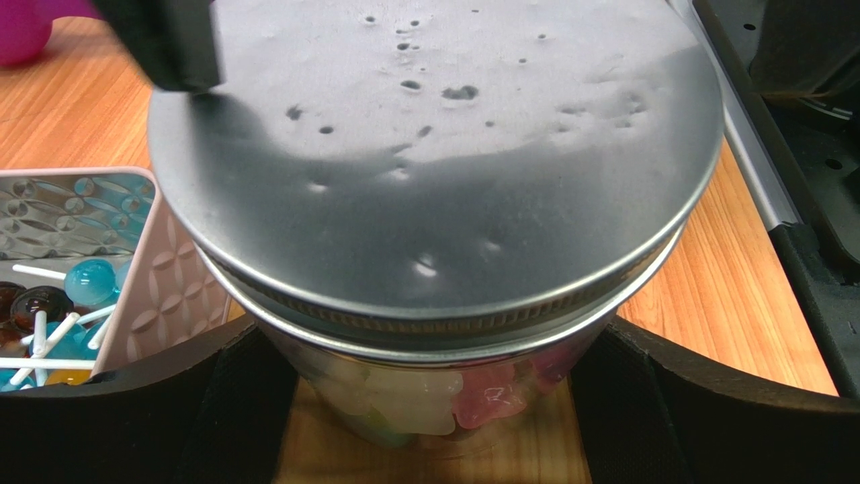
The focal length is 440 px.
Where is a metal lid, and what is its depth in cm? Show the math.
Position in the image: (437, 167)
Opposite edges: (154, 165), (714, 165)
Size in the image = 714 − 154 = 560 px
Physical size ≈ 7.2 cm
Distance from the camera = focal length × physical size / size in the image = 440 × 7.2 / 560 = 5.7 cm
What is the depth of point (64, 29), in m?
0.25
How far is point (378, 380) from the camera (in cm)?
6.6
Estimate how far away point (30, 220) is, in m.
0.14
